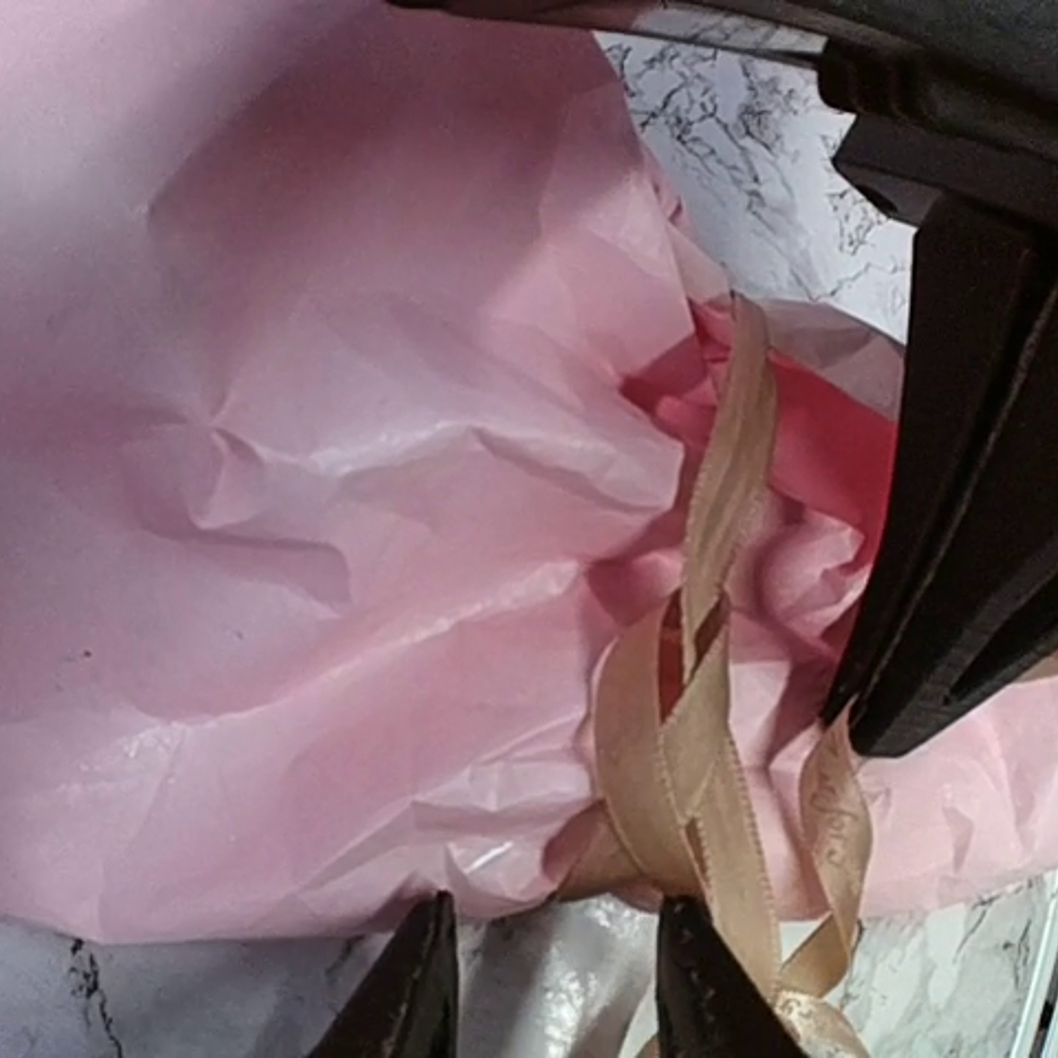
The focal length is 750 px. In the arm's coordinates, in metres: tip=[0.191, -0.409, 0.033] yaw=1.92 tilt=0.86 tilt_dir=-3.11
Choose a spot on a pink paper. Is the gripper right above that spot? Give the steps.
Pink paper: pixel (274, 351)
Going straight down, the gripper lands at: (510, 913)
Gap right in the image ≈ -0.043 m
Gap up in the image ≈ 0.061 m
Image right, in the arm's axes = (cos(yaw), sin(yaw)) = (cos(1.92), sin(1.92)) = (-0.342, 0.940)
Image up, in the arm's axes = (-sin(yaw), cos(yaw)) = (-0.940, -0.342)
Move = gap right × image right + gap up × image up = -0.043 × (-0.342, 0.940) + 0.061 × (-0.940, -0.342) = (-0.043, -0.061) m
Goal = tip + move = (0.191, -0.409) + (-0.043, -0.061) = (0.148, -0.470) m
Length of the move = √((-0.043)² + (-0.061)²) = 0.075 m
Lined up (within 0.02 m)? 0.075 ≥ 0.02, so no
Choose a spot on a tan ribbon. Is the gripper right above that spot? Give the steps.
Tan ribbon: pixel (679, 825)
Going straight down, the gripper lands at: (510, 913)
Gap right in the image ≈ 0.011 m
Gap up in the image ≈ 0.015 m
Image right, in the arm's axes = (cos(yaw), sin(yaw)) = (cos(1.92), sin(1.92)) = (-0.342, 0.940)
Image up, in the arm's axes = (-sin(yaw), cos(yaw)) = (-0.940, -0.342)
Move = gap right × image right + gap up × image up = 0.011 × (-0.342, 0.940) + 0.015 × (-0.940, -0.342) = (-0.018, 0.005) m
Goal = tip + move = (0.191, -0.409) + (-0.018, 0.005) = (0.173, -0.404) m
Length of the move = √((-0.018)² + 0.005²) = 0.019 m
Lined up (within 0.02 m)? 0.019 < 0.02, so yes
